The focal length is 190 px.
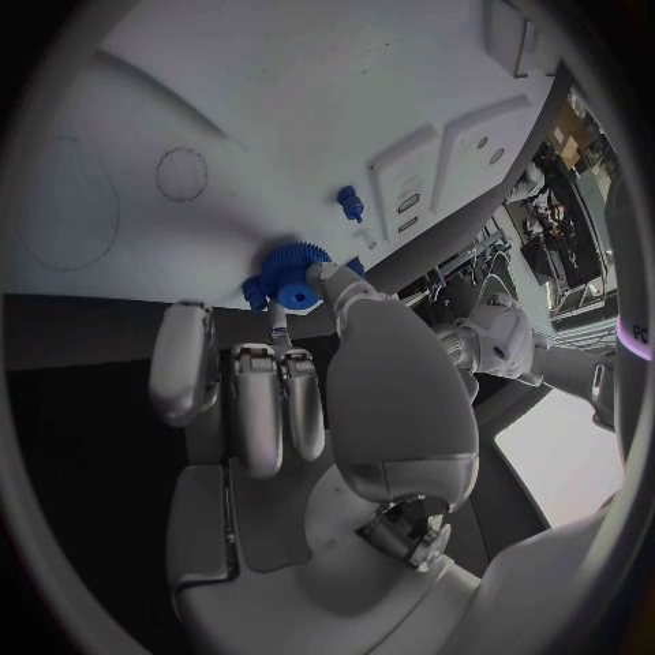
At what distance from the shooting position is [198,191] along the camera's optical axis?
0.065 metres

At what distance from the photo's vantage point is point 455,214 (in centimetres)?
24.0

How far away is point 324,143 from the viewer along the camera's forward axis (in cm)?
7.5

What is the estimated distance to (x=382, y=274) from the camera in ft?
1.131

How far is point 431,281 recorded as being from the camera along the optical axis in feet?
4.240

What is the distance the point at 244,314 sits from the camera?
0.218 m

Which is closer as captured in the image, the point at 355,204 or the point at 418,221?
the point at 355,204

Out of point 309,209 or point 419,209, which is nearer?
point 309,209

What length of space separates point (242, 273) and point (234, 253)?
0.97 inches

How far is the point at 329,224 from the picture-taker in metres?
0.139

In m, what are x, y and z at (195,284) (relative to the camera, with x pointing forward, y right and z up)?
(0.115, -0.093, 0.025)

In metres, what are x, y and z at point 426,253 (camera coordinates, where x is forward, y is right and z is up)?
(0.352, 0.227, 0.130)

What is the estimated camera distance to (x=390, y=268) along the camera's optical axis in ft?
1.094

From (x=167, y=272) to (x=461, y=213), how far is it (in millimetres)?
400

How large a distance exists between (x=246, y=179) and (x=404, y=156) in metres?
0.099

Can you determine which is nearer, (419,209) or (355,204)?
(355,204)
